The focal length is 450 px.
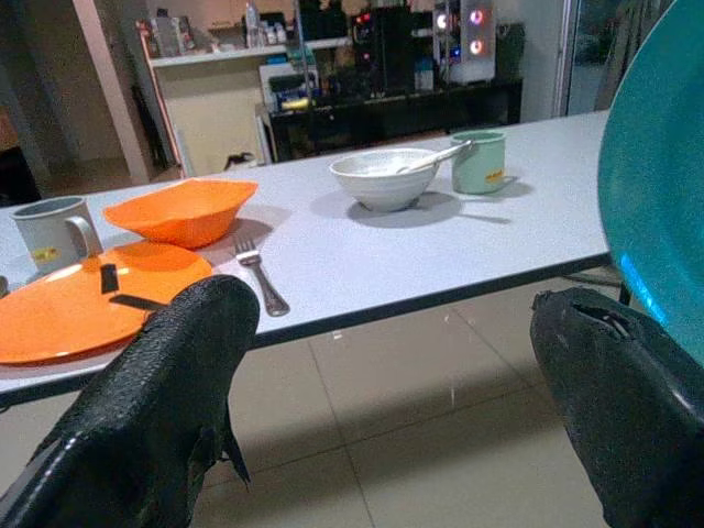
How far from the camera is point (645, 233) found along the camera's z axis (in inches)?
8.13

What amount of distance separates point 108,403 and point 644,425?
0.08m

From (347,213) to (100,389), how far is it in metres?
0.58

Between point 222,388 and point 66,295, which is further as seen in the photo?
point 66,295

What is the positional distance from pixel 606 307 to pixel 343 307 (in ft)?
1.08

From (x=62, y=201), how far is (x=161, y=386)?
60.4cm

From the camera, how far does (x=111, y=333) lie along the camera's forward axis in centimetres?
38.4

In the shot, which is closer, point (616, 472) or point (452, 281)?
point (616, 472)

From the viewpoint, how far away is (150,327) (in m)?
0.07

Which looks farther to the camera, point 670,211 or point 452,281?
point 452,281

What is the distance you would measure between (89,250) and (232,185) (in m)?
0.21

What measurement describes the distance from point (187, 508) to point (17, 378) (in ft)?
1.17

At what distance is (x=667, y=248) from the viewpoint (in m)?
0.20

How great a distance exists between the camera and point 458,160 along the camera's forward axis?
65.3 cm

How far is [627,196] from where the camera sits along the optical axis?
20.7 cm

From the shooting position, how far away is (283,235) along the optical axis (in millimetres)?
579

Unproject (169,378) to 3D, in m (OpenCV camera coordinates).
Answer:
(-0.026, 0.016, 0.063)

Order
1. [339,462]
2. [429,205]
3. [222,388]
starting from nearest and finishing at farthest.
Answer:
1. [222,388]
2. [429,205]
3. [339,462]

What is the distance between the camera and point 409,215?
599mm

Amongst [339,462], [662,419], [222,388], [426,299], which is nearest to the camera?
[662,419]

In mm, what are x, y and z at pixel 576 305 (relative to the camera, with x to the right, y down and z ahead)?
(42, 8, 84)

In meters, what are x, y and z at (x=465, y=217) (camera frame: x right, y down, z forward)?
(0.144, -0.061, 0.579)

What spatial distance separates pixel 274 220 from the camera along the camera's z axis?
0.64 meters
